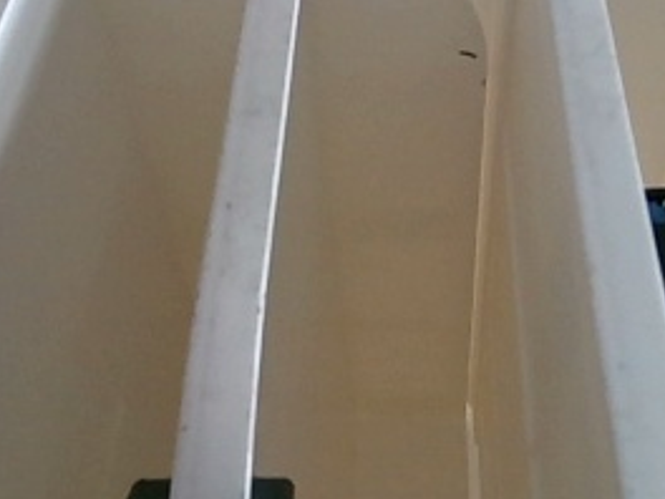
whats closer to the camera pixel (x=487, y=192) or pixel (x=280, y=432) I'd say pixel (x=280, y=432).
Where in the image do you see any drawer, and how far from the camera (in cm)? (x=225, y=311), 17.2 centimeters
the depth at pixel (x=200, y=459)? Roughly 15.4 centimeters.
